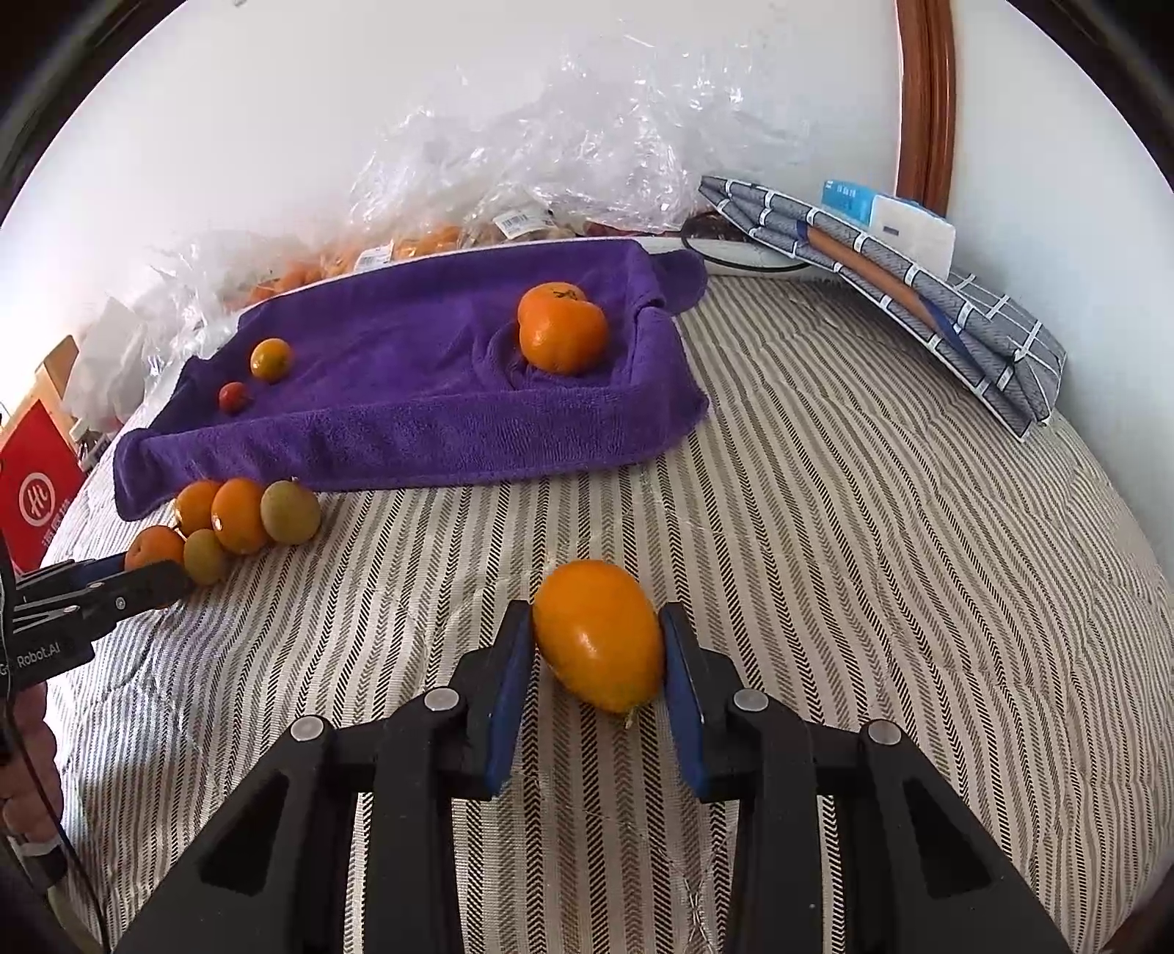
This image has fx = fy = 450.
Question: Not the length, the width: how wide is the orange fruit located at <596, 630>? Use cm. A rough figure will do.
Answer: 3

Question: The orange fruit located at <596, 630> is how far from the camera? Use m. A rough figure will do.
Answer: 0.10

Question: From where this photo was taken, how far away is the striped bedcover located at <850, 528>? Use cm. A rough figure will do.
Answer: 15

